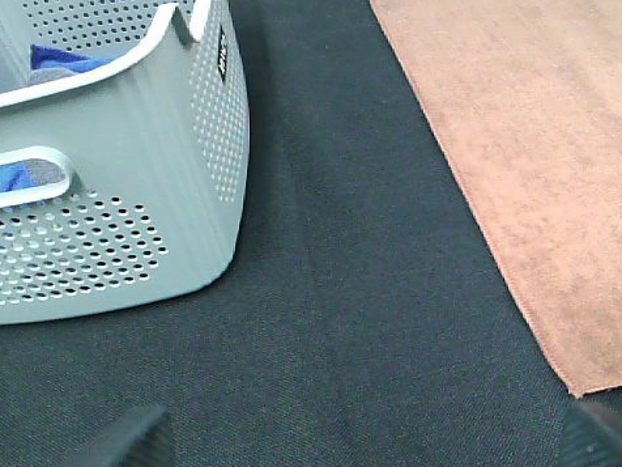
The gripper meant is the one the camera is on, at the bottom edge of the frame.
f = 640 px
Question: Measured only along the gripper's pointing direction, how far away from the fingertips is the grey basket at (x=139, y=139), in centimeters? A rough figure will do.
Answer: In the pointing direction, the distance still to close between the jaws and the grey basket at (x=139, y=139) is 27 cm.

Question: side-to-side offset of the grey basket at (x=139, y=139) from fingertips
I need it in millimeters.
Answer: The lateral shift required before the jaws line up with the grey basket at (x=139, y=139) is 123 mm to the left.

